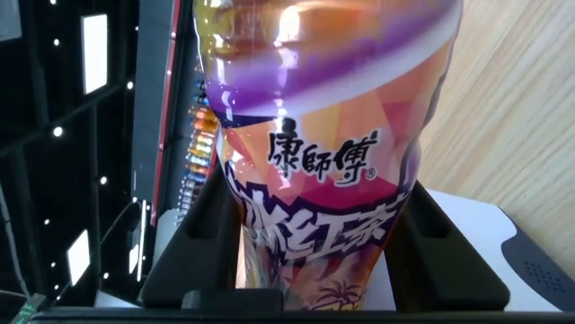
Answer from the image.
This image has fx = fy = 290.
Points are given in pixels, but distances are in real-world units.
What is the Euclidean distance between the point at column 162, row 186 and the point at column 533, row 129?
Approximately 219.0 cm.
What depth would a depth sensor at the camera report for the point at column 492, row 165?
Maybe 18.1 cm.
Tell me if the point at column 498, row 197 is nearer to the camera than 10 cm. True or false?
false
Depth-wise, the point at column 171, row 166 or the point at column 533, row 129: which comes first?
The point at column 533, row 129 is in front.
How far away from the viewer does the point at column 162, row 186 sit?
Roughly 209.5 cm from the viewpoint.
